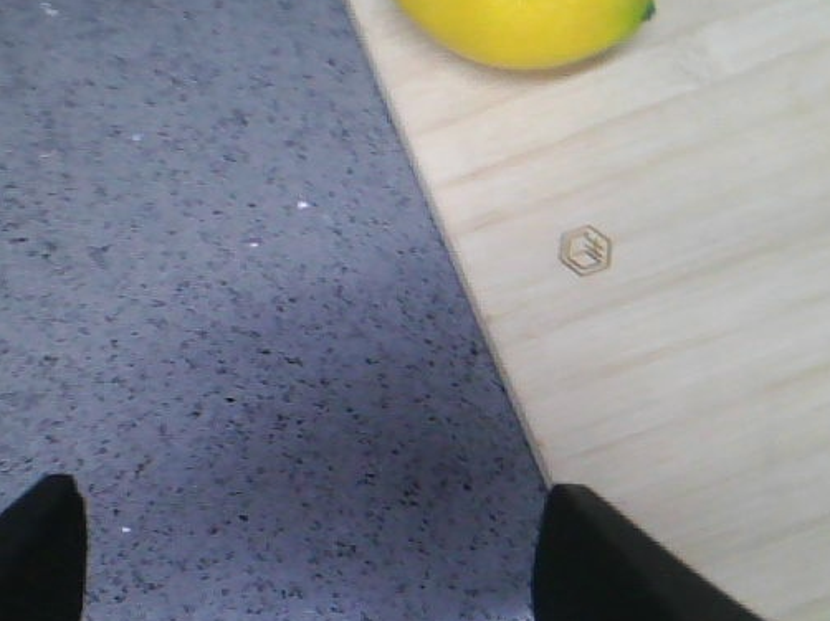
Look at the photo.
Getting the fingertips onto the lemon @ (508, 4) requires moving 6 centimetres right, 7 centimetres up and 16 centimetres forward.
